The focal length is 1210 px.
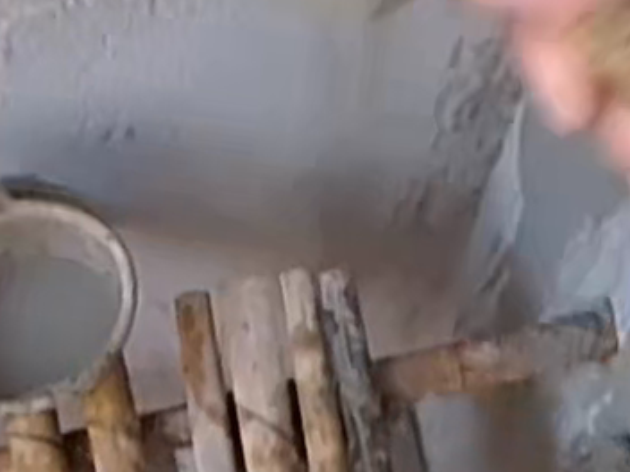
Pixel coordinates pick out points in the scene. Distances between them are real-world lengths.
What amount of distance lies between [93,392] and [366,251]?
783mm

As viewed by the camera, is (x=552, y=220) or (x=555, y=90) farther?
(x=552, y=220)

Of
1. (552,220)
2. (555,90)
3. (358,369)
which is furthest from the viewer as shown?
(552,220)

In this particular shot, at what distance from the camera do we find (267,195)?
6.539 ft

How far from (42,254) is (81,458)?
26.0 centimetres

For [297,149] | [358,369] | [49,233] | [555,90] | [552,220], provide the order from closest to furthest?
[555,90], [49,233], [358,369], [552,220], [297,149]

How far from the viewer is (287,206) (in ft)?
6.621

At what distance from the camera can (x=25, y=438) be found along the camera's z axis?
4.809 feet

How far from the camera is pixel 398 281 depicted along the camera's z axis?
2376mm

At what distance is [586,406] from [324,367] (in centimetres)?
43.4

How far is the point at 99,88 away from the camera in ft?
4.921

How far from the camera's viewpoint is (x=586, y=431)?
5.702 ft

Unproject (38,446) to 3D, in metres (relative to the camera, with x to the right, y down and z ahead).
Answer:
(-0.339, 0.257, 1.466)

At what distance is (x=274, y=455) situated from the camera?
1492 millimetres

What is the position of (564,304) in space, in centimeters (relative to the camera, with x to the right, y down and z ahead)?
(37.0, 10.3, 180.9)

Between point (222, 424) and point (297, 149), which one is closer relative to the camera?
point (222, 424)

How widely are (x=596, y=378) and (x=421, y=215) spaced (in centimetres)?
58.1

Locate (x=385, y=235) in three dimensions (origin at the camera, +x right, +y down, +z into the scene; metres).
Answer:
(0.128, -0.001, 2.218)

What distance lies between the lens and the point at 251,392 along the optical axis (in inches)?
59.76

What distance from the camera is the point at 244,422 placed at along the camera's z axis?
1.505 m

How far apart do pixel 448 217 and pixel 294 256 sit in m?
0.302

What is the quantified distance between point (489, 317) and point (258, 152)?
62.9 cm

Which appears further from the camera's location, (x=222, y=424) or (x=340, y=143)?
(x=340, y=143)
